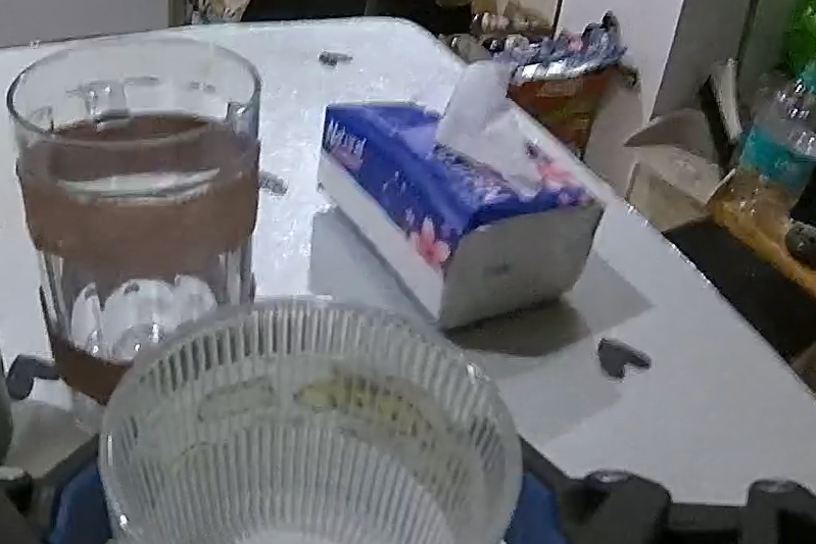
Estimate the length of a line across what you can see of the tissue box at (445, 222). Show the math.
Actual span ≈ 13.7 cm
Endpoints: (318, 176), (580, 272)
Span in the image = √((580 − 318)² + (272 − 176)²) = 279 px
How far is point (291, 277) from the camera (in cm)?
35.4
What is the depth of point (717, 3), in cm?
141.9
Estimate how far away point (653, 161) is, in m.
1.587
